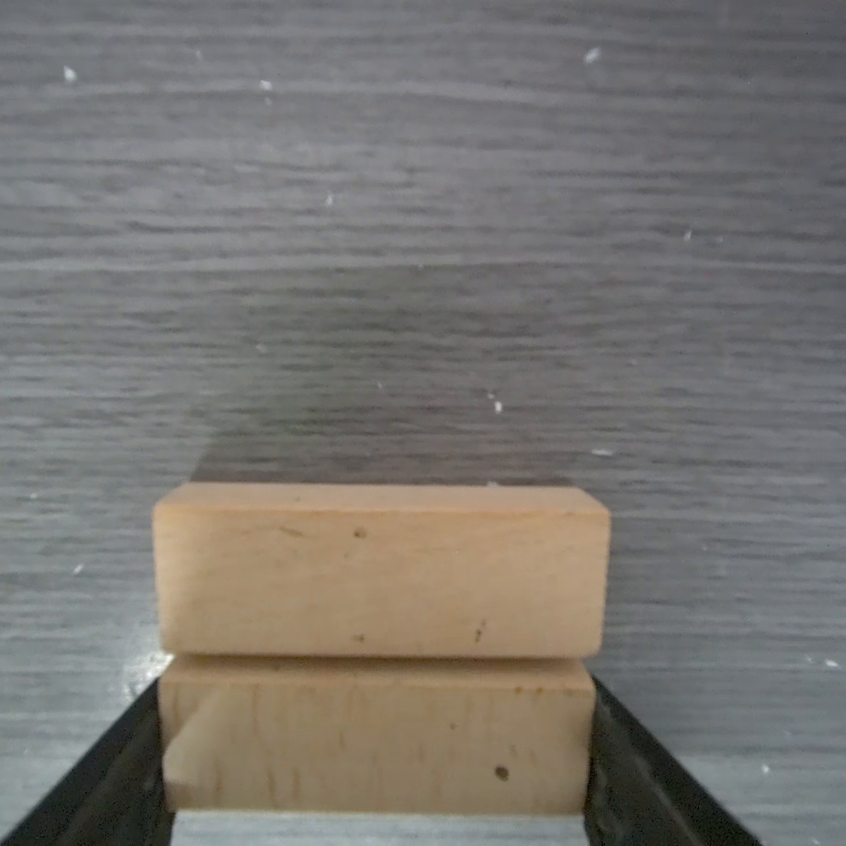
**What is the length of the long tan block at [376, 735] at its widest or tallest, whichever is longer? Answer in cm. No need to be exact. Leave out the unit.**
7

